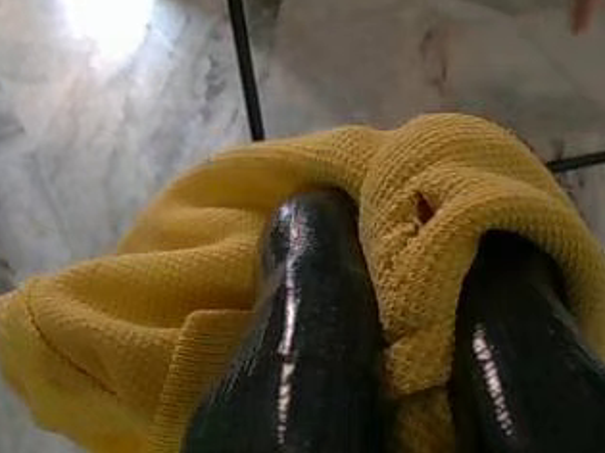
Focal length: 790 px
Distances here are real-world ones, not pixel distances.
As the crow flies, the spot at (x=421, y=66) to the spot at (x=95, y=169) is 53.7 centimeters.
From the lens, the spot at (x=483, y=194) is about 7.0 centimeters away.
Seen from the camera, of the spot at (x=95, y=169) and the spot at (x=450, y=369) the further one is the spot at (x=95, y=169).
Of the spot at (x=421, y=66) and the spot at (x=423, y=194), the one with the larger depth is the spot at (x=421, y=66).
Of the spot at (x=125, y=85) and the spot at (x=557, y=214), the more distant from the viewpoint is the spot at (x=125, y=85).
The 3D distance between the spot at (x=557, y=214) and the spot at (x=483, y=194) comes to 0.8 centimeters.
In the real scene, the spot at (x=450, y=369) and the spot at (x=125, y=85) are separated by 127.3 centimeters, point to point.
